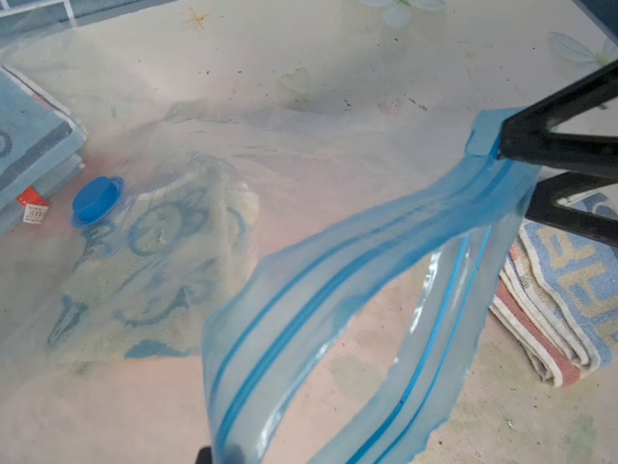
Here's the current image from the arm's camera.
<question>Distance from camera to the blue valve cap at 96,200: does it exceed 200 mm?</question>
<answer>yes</answer>
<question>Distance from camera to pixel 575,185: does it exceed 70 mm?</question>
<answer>yes</answer>
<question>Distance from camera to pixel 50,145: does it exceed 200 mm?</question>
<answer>yes</answer>
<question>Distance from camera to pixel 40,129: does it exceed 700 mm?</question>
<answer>no</answer>
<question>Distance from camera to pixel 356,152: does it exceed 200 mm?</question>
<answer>yes</answer>
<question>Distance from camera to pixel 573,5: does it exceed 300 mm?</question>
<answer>yes</answer>
